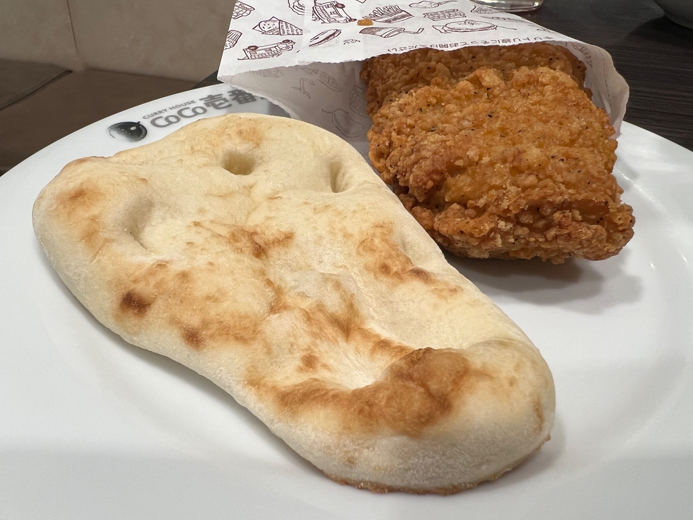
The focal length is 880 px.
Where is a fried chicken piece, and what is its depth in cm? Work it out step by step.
Location: (505, 166)
Endpoints: (374, 123), (630, 208)
Span in pixels = √((630 - 374)² + (208 - 123)²) = 270 px
Real span ≈ 8.7 cm
Distance = focal length · real span / span in pixels = 880 · 8.7 / 270 = 28.4 cm
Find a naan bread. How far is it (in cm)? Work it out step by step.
Location: (304, 301)
Endpoints: (70, 164), (540, 442)
Span in pixels = √((540 - 70)² + (442 - 164)²) = 546 px
Real span ≈ 15.1 cm
Distance = focal length · real span / span in pixels = 880 · 15.1 / 546 = 24.3 cm
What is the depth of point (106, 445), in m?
0.22
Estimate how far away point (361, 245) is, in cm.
25.8
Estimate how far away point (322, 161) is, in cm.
29.3
